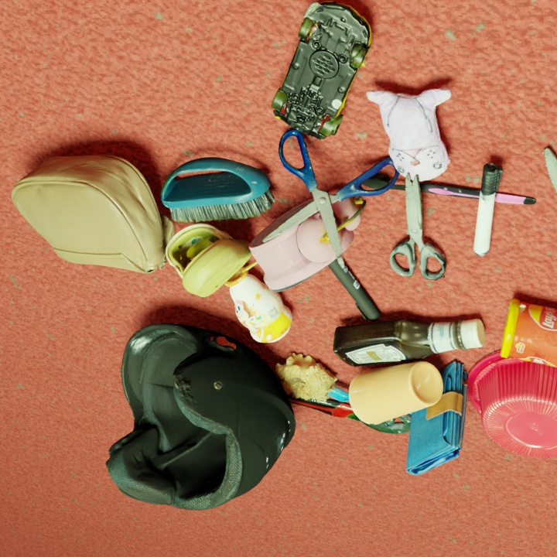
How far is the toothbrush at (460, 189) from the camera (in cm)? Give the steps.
Opposite edges: (368, 180), (535, 199)
True size across the line of sight ≈ 18.1 cm
Apparent size = sqrt((535 - 368)^2 + (199 - 180)^2) = 168 px
Focal length ≈ 710 px
Distance from the camera = focal length * true size / apparent size = 710 * 18.1 / 168 = 76.5 cm
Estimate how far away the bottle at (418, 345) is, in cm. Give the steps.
Opposite edges: (333, 346), (484, 335)
True size across the line of sight ≈ 19.7 cm
Apparent size = sqrt((484 - 333)^2 + (346 - 335)^2) = 151 px
Distance from the camera = focal length * true size / apparent size = 710 * 19.7 / 151 = 92.6 cm
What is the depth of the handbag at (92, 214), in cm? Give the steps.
Opposite edges: (25, 220), (169, 220)
True size across the line of sight ≈ 17.7 cm
Apparent size = 169 - 25 = 144 px
Distance from the camera = focal length * true size / apparent size = 710 * 17.7 / 144 = 87.3 cm
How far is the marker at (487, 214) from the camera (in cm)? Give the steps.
Opposite edges: (494, 164), (480, 255)
True size across the line of sight ≈ 10.0 cm
Apparent size = sqrt((494 - 480)^2 + (255 - 164)^2) = 92 px
Distance from the camera = focal length * true size / apparent size = 710 * 10.0 / 92 = 77.2 cm
